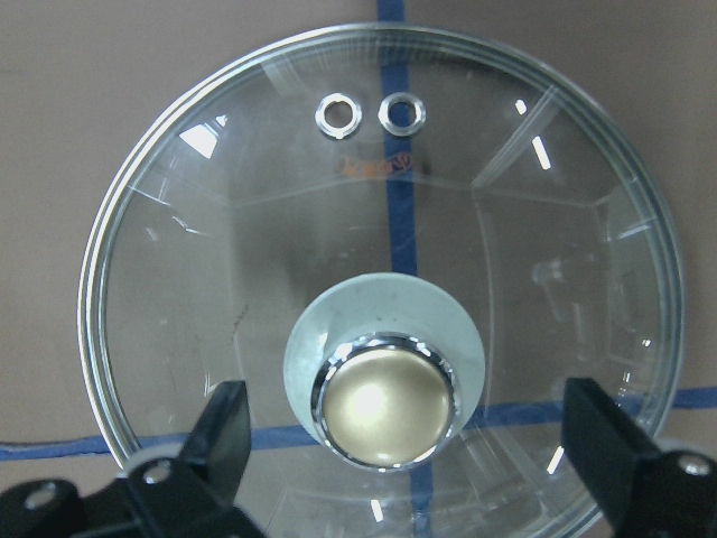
Prompt: I want the depth gap: how far behind the beige knob at (387, 398) is the point at (475, 351) (cm)?
Response: 2.7 cm

Prompt: please estimate depth for the point at (368, 260)
[cm]
Response: 20.7 cm

Prompt: What's the depth to the point at (640, 144) (cm)?
Response: 20.0 cm

Prompt: What depth would a depth sensor at the camera report for the point at (532, 374) (cm)?
Response: 21.9 cm

Prompt: which of the point at (445, 462) and the point at (148, 67) does the camera see from farther away
Response: the point at (445, 462)

Prompt: Can you tell how far the point at (487, 223) is from the camera (cm)?
Response: 20.5 cm

Prompt: Next, the distance between the point at (532, 374) and the beige knob at (387, 398). [cm]
Response: 9.6 cm

